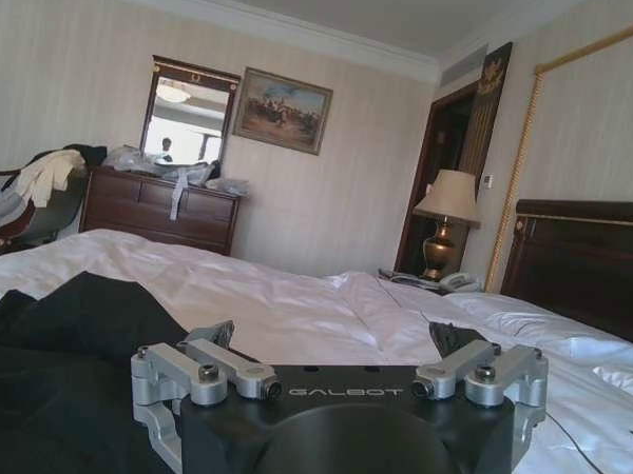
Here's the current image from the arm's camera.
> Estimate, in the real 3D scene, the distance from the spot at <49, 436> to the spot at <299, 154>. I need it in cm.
Approximately 360.5 centimetres.
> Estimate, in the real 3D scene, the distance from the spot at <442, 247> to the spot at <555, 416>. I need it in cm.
Approximately 205.6 centimetres.
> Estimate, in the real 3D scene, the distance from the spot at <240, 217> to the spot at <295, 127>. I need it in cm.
Approximately 97.9 centimetres.
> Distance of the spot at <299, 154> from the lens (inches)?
I'd say 152.0 inches.
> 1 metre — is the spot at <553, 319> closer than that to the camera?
No
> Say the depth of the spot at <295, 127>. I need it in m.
Its depth is about 3.819 metres.
